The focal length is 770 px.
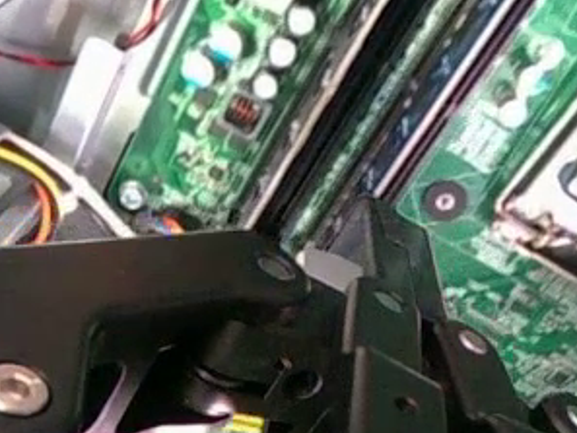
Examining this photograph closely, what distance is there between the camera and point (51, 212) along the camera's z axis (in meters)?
0.199

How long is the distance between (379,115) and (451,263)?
50mm

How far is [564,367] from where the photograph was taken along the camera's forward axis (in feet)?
0.749

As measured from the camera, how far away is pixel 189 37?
19.6 centimetres

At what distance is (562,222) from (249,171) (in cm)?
8.4

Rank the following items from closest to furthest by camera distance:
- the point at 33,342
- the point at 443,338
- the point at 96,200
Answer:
the point at 33,342 → the point at 443,338 → the point at 96,200

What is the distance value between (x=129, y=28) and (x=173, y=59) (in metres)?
0.019

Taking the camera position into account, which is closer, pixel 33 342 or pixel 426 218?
pixel 33 342

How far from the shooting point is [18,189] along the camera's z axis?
0.198m

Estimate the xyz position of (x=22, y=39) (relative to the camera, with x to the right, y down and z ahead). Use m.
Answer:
(-0.072, -0.048, 0.218)

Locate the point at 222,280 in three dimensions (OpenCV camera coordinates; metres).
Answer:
(-0.009, 0.009, 0.108)

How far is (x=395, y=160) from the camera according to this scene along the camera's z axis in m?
0.200

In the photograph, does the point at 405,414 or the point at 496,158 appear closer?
the point at 405,414

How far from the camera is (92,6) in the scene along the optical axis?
212mm

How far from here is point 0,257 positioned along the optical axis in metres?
0.090

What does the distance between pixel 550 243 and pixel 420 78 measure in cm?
6.0

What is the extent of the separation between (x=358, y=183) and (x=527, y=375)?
8.4 cm

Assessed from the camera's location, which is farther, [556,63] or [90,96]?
[90,96]

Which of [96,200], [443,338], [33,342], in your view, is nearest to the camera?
[33,342]

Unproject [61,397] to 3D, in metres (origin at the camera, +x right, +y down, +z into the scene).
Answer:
(-0.022, 0.018, 0.074)

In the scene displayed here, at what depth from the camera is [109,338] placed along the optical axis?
92 mm

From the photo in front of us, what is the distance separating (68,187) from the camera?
20.4 cm

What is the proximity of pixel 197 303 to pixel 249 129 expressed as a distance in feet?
0.338
